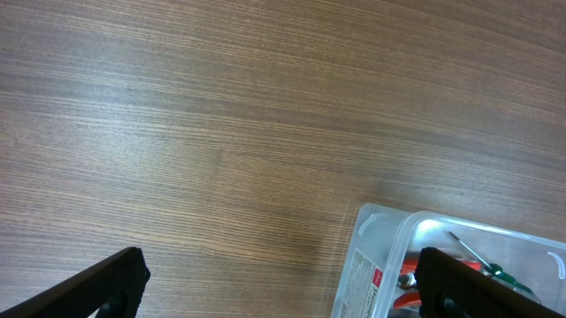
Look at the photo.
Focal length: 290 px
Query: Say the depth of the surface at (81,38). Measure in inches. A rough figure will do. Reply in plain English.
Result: The surface at (81,38) is at a depth of 10 inches.
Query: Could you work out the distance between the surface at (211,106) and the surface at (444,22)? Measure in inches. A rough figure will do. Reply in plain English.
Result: The distance from the surface at (211,106) to the surface at (444,22) is 10 inches.
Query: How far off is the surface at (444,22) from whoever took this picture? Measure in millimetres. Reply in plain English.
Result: Looking through the camera, the surface at (444,22) is about 306 millimetres away.
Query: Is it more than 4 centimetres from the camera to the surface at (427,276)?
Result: Yep
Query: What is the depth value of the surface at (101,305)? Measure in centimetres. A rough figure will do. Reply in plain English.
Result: From the lens, the surface at (101,305) is about 7 centimetres away.
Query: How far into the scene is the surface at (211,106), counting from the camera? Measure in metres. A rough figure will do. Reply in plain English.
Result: The camera is separated from the surface at (211,106) by 0.27 metres.
